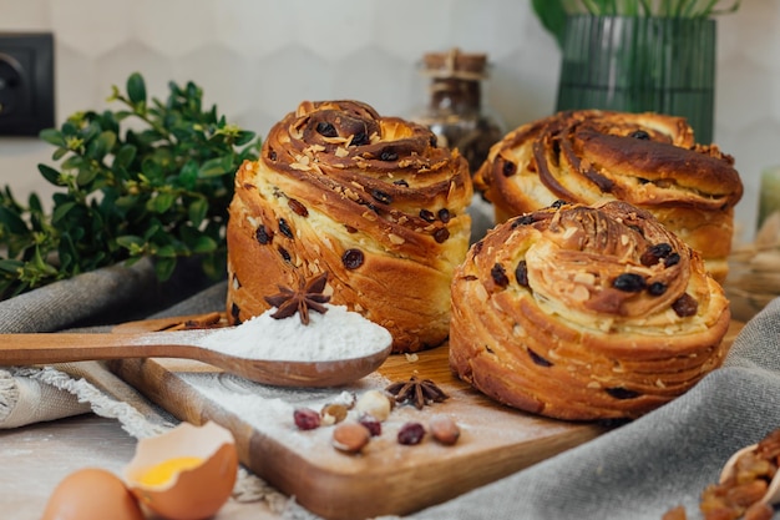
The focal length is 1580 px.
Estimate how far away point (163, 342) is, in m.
0.67
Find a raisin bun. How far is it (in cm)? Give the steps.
Position in the image: (585, 313)
Edge pixels: (452, 311), (729, 316)
Span in pixels = sqrt((729 - 452)**2 + (316 - 311)**2) = 277 px
Physical span ~ 11.3 cm
Distance from the camera = focal length * physical span / span in pixels = 1580 * 11.3 / 277 = 64.5 cm
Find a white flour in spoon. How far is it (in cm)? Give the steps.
Position in the image: (302, 337)
Edge pixels: (199, 342), (389, 334)
Span in pixels = sqrt((389 - 199)**2 + (342 - 334)**2) = 190 px
Physical span ~ 7.9 cm
Distance from the camera = focal length * physical span / span in pixels = 1580 * 7.9 / 190 = 65.7 cm
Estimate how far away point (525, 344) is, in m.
0.65
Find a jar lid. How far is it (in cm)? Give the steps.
Position in the image: (455, 65)
Edge pixels: (423, 62), (486, 66)
Span in pixels = sqrt((486 - 423)**2 + (66 - 62)**2) = 63 px
Physical span ~ 3.7 cm
Distance from the camera = focal length * physical span / span in pixels = 1580 * 3.7 / 63 = 92.8 cm
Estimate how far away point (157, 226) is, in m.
0.79
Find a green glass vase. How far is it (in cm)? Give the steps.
Position in the image: (641, 67)
Edge pixels: (563, 56), (714, 77)
Span in pixels = sqrt((714 - 563)**2 + (77 - 56)**2) = 152 px
Physical span ~ 8.5 cm
Distance from the camera = focal length * physical span / span in pixels = 1580 * 8.5 / 152 = 88.4 cm
